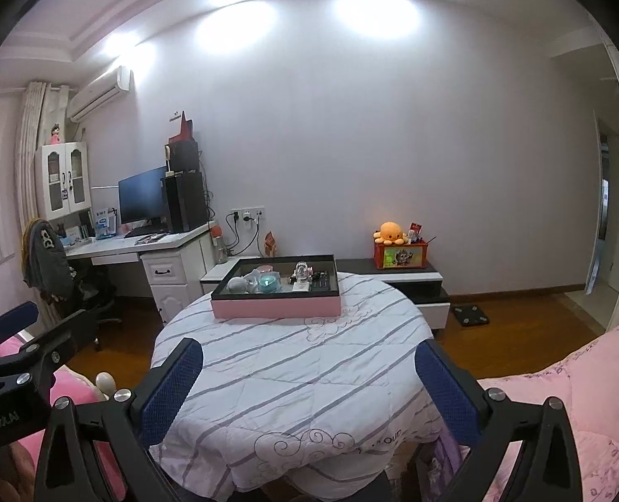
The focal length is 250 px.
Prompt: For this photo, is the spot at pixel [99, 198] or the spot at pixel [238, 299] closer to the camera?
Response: the spot at pixel [238, 299]

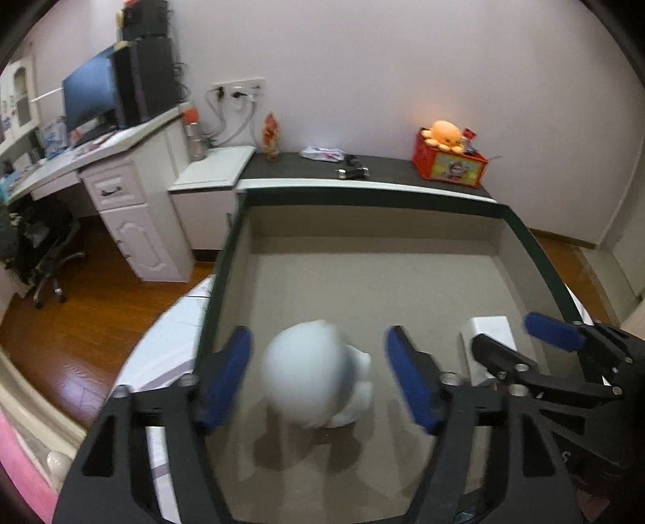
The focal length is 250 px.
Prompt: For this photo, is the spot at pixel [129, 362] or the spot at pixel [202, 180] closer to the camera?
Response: the spot at pixel [129, 362]

